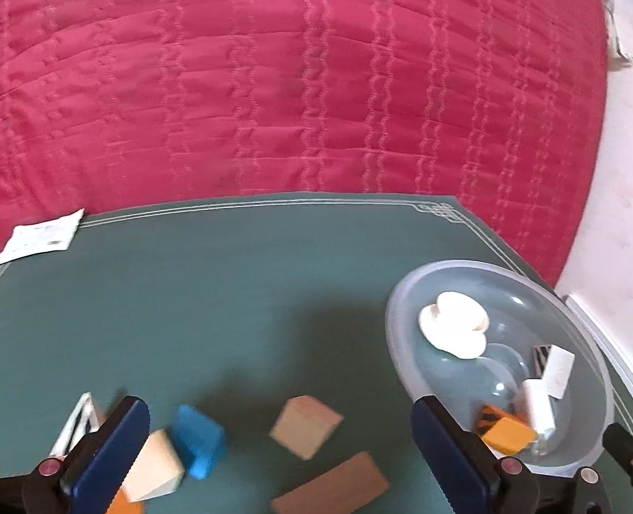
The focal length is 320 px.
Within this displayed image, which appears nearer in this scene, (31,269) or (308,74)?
(31,269)

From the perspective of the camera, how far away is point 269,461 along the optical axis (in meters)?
0.155

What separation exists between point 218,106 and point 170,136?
0.081 metres

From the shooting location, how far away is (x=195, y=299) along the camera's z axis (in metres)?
0.270

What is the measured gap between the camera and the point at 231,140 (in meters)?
0.433

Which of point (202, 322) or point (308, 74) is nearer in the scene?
point (202, 322)

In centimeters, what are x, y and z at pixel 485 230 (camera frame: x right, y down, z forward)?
(26.9, -5.1, 46.1)

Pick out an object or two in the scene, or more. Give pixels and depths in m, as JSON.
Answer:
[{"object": "green table", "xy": [187, 314], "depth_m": 0.253}, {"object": "cream wedge", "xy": [153, 467], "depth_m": 0.123}]

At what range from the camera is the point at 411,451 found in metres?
0.167

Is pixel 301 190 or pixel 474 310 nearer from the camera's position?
pixel 474 310

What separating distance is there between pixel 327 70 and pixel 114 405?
471 mm

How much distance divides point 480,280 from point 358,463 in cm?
22.2

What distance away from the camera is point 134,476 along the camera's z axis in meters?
0.119

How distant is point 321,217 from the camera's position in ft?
1.408

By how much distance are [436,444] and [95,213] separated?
52.8cm

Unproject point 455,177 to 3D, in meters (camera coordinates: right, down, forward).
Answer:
(0.256, -0.151, 0.539)

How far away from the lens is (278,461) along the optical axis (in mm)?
156

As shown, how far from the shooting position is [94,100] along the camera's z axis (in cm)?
34.2
